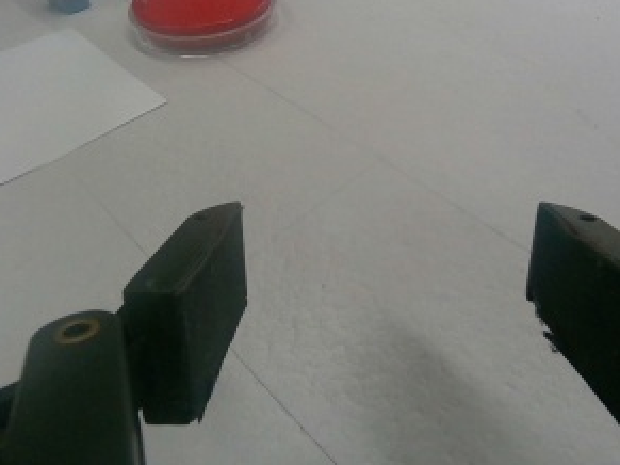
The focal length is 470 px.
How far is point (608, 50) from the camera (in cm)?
24.4
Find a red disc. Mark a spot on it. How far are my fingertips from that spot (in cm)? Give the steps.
Where the fingertips would meet: at (383, 235), depth ≈ 11.2 cm
Red disc: at (201, 1), depth ≈ 25.6 cm
Ahead = object depth - fingertip depth = 25.6 - 11.2 = 14.4 cm
Right of the fingertips ≈ -8.9 cm
Down from the fingertips ≈ -12.1 cm
Total distance = √(ahead² + right² + down²) = √(14.4² + (-8.9)² + (-12.1)²) = 20.8 cm
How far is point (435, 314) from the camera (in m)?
0.14
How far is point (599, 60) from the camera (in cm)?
23.7
